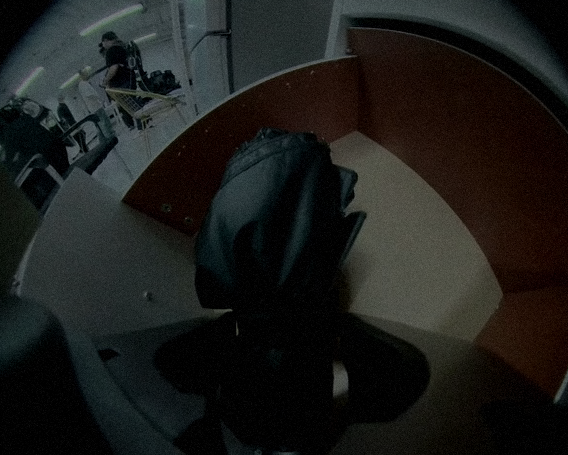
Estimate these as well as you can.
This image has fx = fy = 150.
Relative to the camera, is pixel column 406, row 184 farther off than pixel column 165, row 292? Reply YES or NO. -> YES.
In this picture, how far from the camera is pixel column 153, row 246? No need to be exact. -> Around 110 millimetres.
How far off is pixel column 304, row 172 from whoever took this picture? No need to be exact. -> Around 90 millimetres.
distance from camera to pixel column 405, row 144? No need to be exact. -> Around 117 millimetres.
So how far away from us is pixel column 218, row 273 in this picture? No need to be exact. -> Around 71 millimetres.
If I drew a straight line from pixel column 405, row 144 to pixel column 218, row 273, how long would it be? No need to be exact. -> Around 202 millimetres.
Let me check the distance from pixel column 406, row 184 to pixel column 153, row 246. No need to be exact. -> Around 255 millimetres.
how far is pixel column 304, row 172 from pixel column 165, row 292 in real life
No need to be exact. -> Around 142 millimetres.
